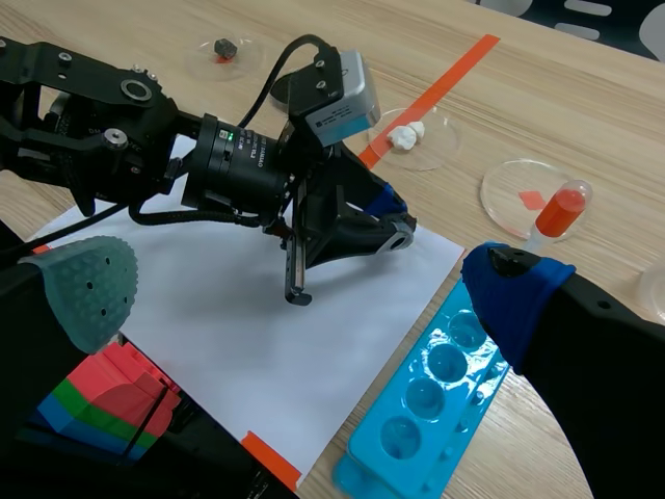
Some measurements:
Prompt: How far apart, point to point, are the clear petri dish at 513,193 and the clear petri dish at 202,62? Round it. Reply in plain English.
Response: Measured in 3D, the distance from the clear petri dish at 513,193 to the clear petri dish at 202,62 is 39 cm.

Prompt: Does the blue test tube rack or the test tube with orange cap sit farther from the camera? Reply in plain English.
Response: Of the blue test tube rack and the test tube with orange cap, the more remote from the camera is the test tube with orange cap.

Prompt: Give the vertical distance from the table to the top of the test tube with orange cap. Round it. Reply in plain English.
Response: Measured up from the table, the highest point of the test tube with orange cap is at 6 cm.

